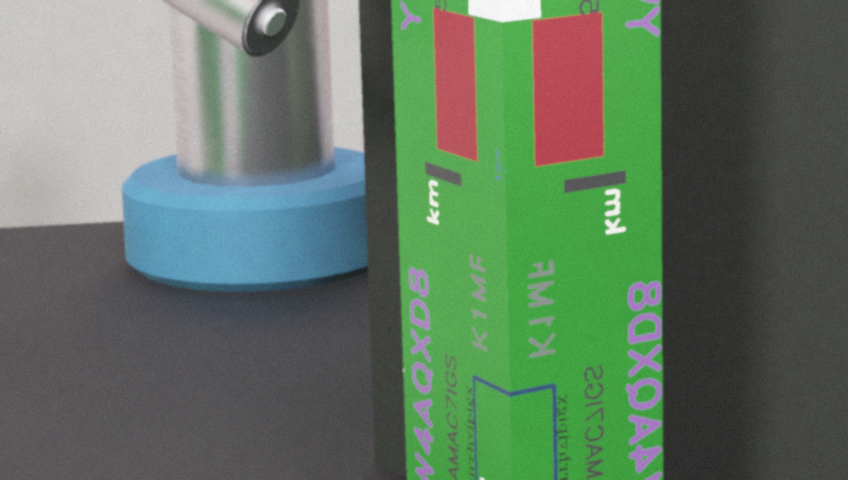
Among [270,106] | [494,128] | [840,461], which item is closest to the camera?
[494,128]

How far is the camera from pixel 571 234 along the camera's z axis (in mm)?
498

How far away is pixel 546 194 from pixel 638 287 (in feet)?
0.11

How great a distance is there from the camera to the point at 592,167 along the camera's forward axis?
0.50 metres

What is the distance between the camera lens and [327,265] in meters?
0.87

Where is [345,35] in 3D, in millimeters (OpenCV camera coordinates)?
(-119, -311, 3636)

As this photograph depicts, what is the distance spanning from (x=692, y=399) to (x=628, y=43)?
12.6 centimetres

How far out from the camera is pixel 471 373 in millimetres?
511

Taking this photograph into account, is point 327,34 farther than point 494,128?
Yes

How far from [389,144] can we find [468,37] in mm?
160

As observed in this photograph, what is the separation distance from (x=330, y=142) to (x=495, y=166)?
1.346 ft

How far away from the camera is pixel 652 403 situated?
51.7cm

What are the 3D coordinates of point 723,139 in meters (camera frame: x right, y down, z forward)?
(0.071, -0.024, 0.567)

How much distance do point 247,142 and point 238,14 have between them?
355 millimetres

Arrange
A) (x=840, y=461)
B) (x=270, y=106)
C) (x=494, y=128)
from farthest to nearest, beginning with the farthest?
(x=270, y=106), (x=840, y=461), (x=494, y=128)

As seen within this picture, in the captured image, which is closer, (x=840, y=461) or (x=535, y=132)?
(x=535, y=132)

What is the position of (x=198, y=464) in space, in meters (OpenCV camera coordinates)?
(-0.065, 0.064, 0.686)

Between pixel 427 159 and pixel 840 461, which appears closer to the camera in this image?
pixel 427 159

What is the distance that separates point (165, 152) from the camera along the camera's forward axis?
12.553ft

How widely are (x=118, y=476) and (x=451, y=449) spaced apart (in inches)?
7.13

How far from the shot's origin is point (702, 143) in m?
0.57

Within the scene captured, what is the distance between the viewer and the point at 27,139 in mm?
3938

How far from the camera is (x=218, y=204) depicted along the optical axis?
0.86 m
